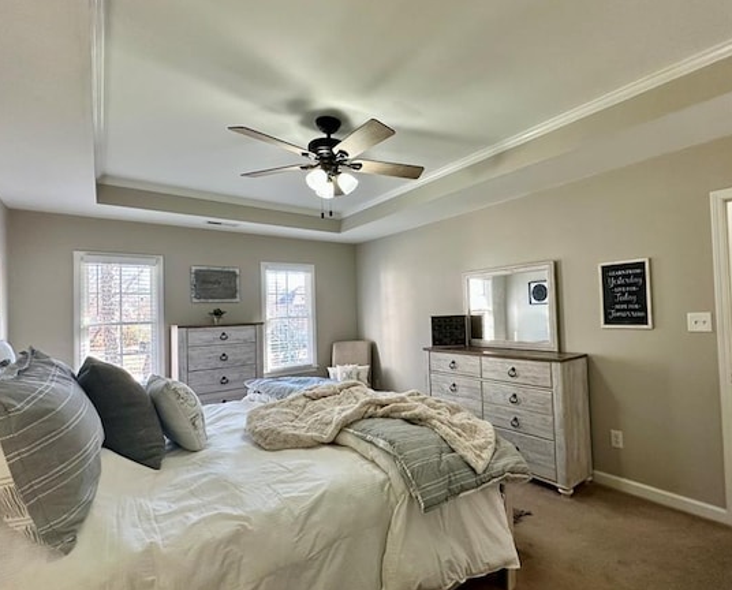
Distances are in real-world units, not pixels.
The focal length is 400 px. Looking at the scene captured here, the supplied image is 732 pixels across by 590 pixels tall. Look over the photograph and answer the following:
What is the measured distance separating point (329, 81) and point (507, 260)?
234cm

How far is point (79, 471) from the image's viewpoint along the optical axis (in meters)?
1.20

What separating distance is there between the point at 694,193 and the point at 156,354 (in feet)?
16.3

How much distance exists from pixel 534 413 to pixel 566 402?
0.83ft

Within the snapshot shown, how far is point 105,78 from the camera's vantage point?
2.19 metres

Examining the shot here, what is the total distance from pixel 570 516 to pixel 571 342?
52.1 inches

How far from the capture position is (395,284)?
17.1ft

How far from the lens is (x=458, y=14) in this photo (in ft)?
5.74

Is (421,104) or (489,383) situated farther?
(489,383)

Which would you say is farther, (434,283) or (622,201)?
(434,283)

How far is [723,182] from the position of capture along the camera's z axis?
2.40 m

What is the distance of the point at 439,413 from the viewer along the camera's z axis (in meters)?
2.09

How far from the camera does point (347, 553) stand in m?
1.42

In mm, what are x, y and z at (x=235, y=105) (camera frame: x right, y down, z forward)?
(-778, -1140, 2481)

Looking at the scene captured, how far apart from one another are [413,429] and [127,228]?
154 inches

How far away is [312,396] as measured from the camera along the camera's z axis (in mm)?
2394

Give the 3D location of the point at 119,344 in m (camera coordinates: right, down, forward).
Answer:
(-2.53, 0.52, 4.28)

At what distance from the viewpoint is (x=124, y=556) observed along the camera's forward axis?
1.10 m

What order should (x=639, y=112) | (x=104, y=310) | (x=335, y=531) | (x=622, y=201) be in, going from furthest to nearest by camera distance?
(x=104, y=310)
(x=622, y=201)
(x=639, y=112)
(x=335, y=531)

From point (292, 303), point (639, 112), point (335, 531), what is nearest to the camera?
point (335, 531)

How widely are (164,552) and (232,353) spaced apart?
3.42 m

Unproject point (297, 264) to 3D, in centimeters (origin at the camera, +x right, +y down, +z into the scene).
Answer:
(-91, -41, 547)

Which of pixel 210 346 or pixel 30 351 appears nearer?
pixel 30 351
